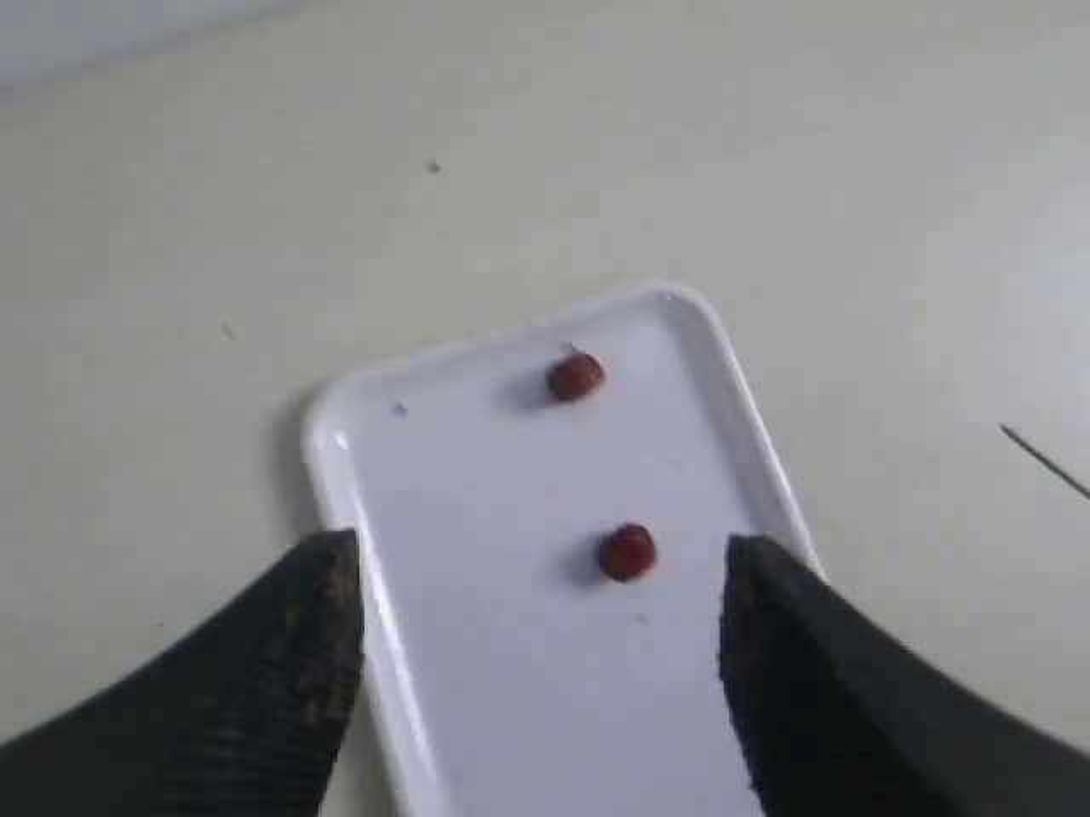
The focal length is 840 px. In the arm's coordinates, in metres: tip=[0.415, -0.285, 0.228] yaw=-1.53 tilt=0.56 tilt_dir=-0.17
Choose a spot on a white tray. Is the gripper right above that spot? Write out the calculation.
White tray: pixel (542, 690)
Where the gripper would land: (472, 548)
Error right in the picture ≈ 0.030 m
Error up in the picture ≈ -0.057 m
Picture right, in the arm's axes = (cos(yaw), sin(yaw)) = (cos(-1.53), sin(-1.53)) = (0.041, -0.999)
Picture up, in the arm's axes = (-sin(yaw), cos(yaw)) = (0.999, 0.041)
Move = error right × picture right + error up × picture up = 0.030 × (0.041, -0.999) + (-0.057) × (0.999, 0.041) = (-0.056, -0.032) m
New position = tip + move = (0.415, -0.285) + (-0.056, -0.032) = (0.359, -0.317) m
Length of the move = √((-0.056)² + (-0.032)²) = 0.064 m
Lined up (within 0.02 m)? 0.064 ≥ 0.02, so no
